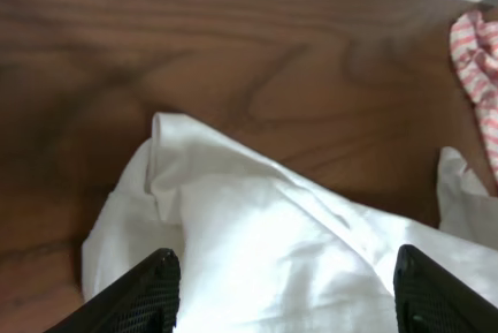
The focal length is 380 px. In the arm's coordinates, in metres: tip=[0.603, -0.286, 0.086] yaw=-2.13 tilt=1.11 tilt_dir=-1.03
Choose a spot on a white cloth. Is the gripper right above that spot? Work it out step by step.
White cloth: pixel (185, 191)
Going straight down, the gripper lands at: (132, 285)
Gap right in the picture ≈ 0.004 m
Gap up in the picture ≈ 0.035 m
Picture right, in the arm's axes = (cos(yaw), sin(yaw)) = (cos(-2.13), sin(-2.13)) = (-0.531, -0.848)
Picture up, in the arm's axes = (-sin(yaw), cos(yaw)) = (0.848, -0.531)
Move = gap right × picture right + gap up × picture up = 0.004 × (-0.531, -0.848) + 0.035 × (0.848, -0.531) = (0.028, -0.022) m
Target = tip + move = (0.603, -0.286) + (0.028, -0.022) = (0.631, -0.308) m
Distance to move = √(0.028² + (-0.022)²) = 0.036 m
Lined up (within 0.02 m)? 0.036 ≥ 0.02, so no
